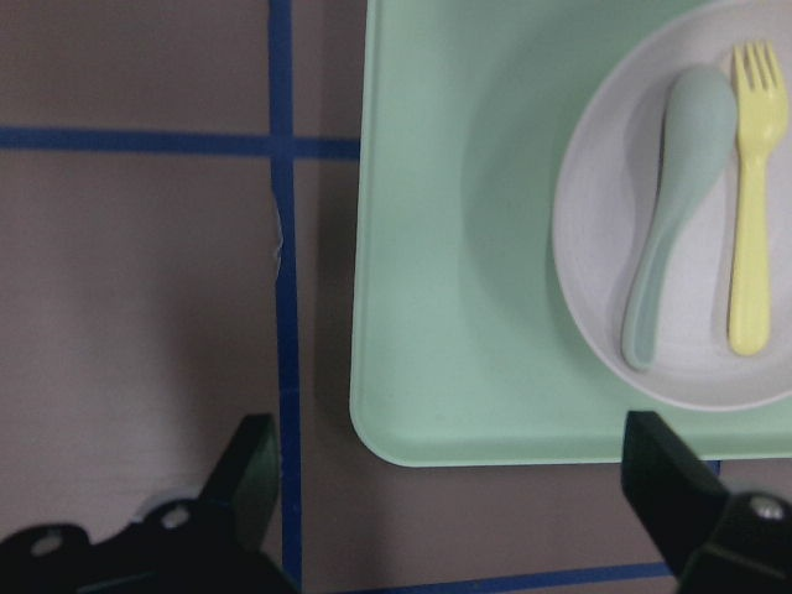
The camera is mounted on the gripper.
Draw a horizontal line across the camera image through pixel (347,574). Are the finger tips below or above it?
The finger tips appear above pixel (347,574) in the camera image.
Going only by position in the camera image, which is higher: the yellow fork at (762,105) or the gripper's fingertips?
The yellow fork at (762,105) is higher in the camera image.
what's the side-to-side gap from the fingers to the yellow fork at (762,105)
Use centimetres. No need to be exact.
For the yellow fork at (762,105): 15 cm right.
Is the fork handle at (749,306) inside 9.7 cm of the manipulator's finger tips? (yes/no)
No.
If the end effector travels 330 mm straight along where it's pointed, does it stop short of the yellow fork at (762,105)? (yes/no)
No.
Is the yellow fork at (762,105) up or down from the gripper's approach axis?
Shift up.
